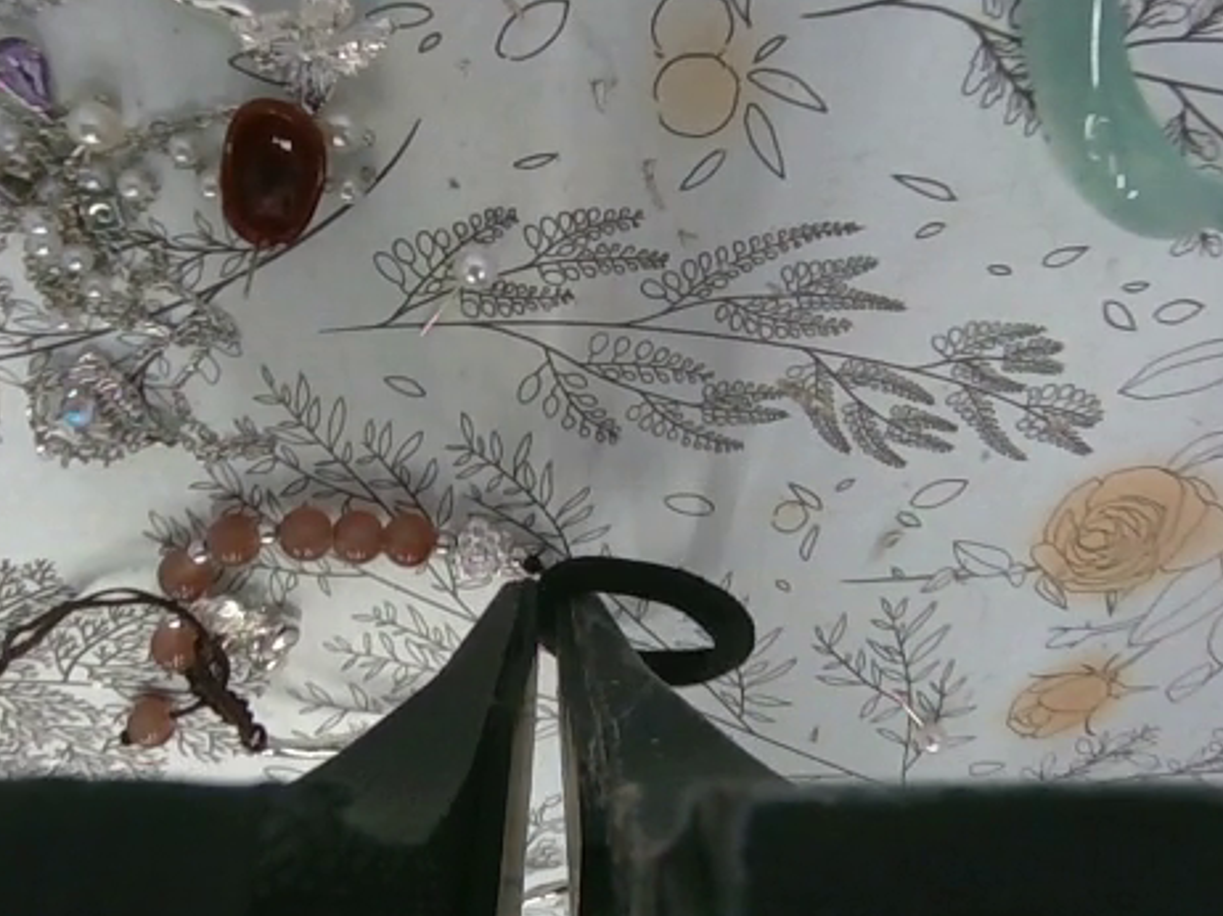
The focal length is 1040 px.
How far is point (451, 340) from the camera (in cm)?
14.1
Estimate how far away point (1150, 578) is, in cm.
17.6
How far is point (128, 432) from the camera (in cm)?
14.5
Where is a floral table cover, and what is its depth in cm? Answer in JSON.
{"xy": [1036, 477], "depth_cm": 16.2}
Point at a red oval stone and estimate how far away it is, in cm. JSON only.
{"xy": [276, 146], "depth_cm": 12.1}
